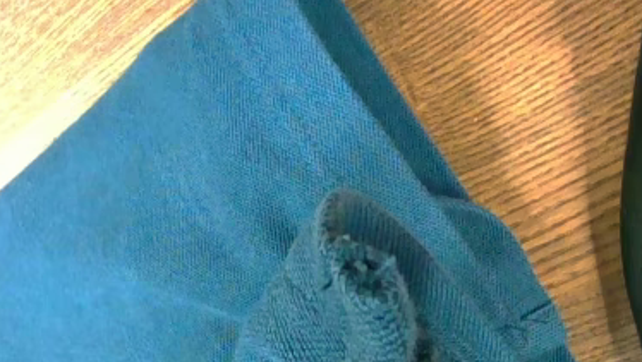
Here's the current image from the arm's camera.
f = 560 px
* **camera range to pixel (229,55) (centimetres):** 15.7
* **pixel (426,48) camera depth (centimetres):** 16.8
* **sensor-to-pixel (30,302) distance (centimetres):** 22.7
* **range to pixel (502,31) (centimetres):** 15.8
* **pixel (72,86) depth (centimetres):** 23.0
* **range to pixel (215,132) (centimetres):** 16.3
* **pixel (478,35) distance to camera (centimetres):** 16.1
